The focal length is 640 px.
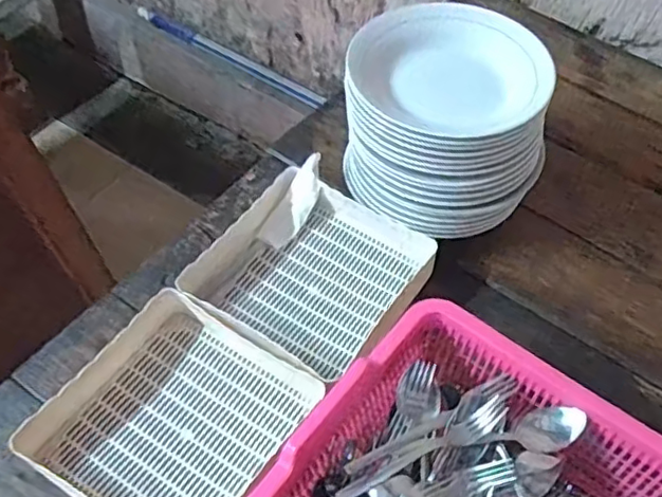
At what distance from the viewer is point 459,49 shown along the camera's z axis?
28.79 inches

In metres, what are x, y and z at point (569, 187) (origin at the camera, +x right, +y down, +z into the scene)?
(0.323, -0.080, 0.841)

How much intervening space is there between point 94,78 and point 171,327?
4.975 ft

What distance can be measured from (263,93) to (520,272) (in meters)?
1.141

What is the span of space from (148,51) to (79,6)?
0.258m

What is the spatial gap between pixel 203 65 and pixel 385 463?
1510 millimetres

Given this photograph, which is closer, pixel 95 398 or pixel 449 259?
pixel 95 398

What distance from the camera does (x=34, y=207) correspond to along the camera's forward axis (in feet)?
3.705

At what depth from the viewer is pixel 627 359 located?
2.267 feet

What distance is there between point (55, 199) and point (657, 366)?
0.984 metres

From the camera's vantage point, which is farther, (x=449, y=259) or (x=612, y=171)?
(x=612, y=171)

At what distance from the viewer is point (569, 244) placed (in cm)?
78.7

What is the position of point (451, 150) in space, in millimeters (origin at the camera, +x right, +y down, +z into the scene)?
(134, -105, 700)

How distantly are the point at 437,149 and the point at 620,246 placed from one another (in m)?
0.283

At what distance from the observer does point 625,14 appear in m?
1.026

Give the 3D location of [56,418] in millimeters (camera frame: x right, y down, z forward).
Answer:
(-266, 170, 658)

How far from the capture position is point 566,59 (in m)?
0.968

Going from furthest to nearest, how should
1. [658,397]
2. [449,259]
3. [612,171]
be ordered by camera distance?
1. [612,171]
2. [449,259]
3. [658,397]

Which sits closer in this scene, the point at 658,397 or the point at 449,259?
the point at 658,397

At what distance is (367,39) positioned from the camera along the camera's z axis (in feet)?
2.444

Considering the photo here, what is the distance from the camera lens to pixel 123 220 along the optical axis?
1.751 metres

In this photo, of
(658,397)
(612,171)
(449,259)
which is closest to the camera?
(658,397)

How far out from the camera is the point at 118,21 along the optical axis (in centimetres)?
195.6
